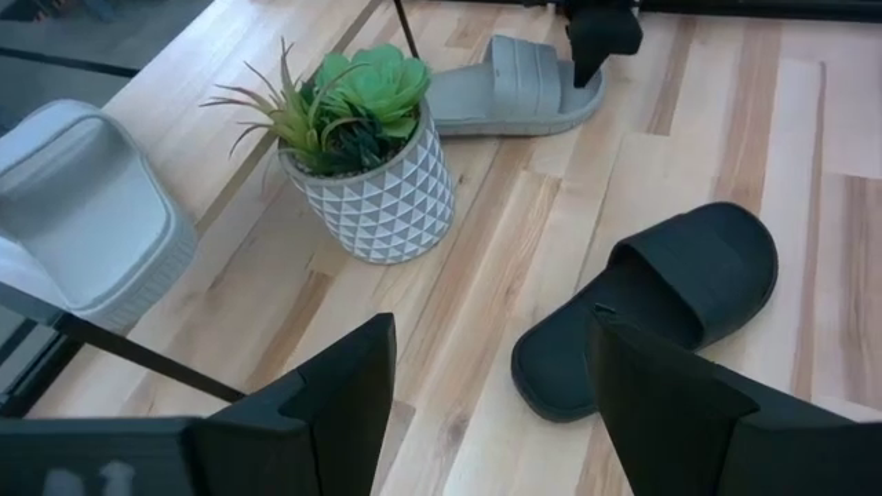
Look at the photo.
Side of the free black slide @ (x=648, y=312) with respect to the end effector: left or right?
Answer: Right.
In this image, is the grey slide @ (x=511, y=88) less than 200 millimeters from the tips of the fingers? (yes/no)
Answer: No.
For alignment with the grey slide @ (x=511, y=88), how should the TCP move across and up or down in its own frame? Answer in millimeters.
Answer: Right: 56 millimeters; up: 57 millimeters.
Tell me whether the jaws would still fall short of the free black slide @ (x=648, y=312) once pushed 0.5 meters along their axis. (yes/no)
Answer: No.
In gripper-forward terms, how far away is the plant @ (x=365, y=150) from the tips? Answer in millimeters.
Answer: About 227 millimeters.
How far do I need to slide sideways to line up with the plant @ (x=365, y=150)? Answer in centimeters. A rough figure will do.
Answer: Left: 7 centimeters.
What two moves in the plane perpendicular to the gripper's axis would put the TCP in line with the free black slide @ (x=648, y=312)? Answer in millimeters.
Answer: Right: 139 millimeters; down: 98 millimeters.
